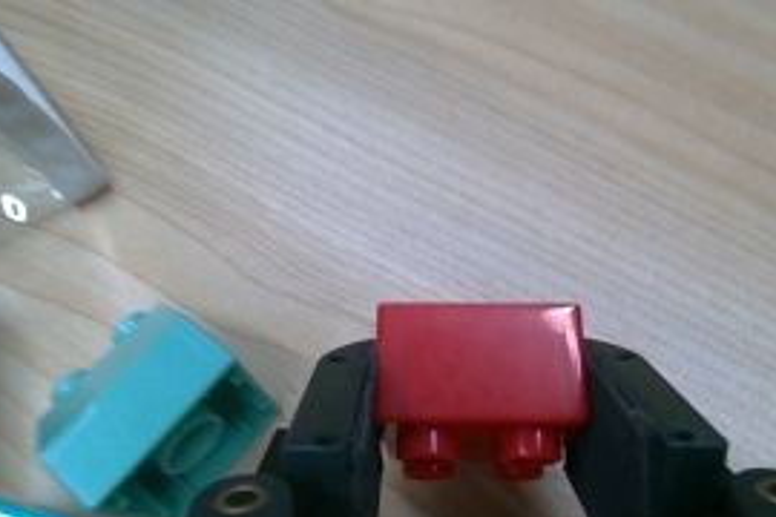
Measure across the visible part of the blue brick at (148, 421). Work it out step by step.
Real span ≈ 3.2 cm
Edges: (77, 497), (220, 347)
Span in pixels = √((220 − 77)² + (497 − 347)²) = 207 px
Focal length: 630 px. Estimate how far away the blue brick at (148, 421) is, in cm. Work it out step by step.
Distance = focal length × real span ÷ span in pixels = 630 × 3.2 ÷ 207 = 9.7 cm
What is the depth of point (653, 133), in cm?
15.2
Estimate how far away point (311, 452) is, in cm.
6.9
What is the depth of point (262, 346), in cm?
13.6
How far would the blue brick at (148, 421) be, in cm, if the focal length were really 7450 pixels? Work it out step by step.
Distance = focal length × real span ÷ span in pixels = 7450 × 3.2 ÷ 207 = 115.2 cm
